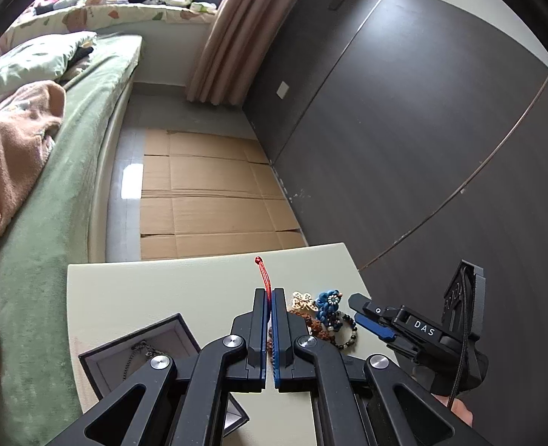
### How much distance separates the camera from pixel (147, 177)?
0.857 m

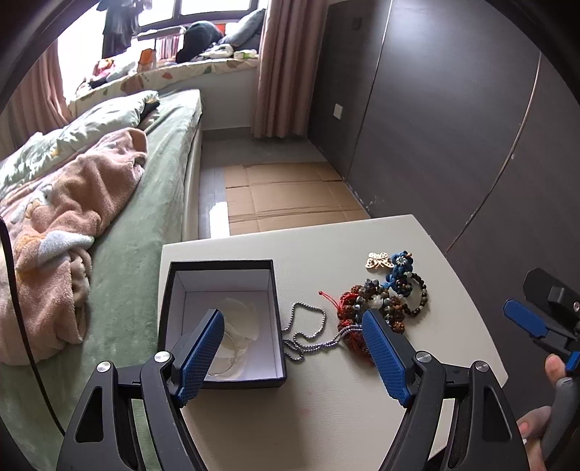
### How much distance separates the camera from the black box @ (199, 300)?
0.233 m

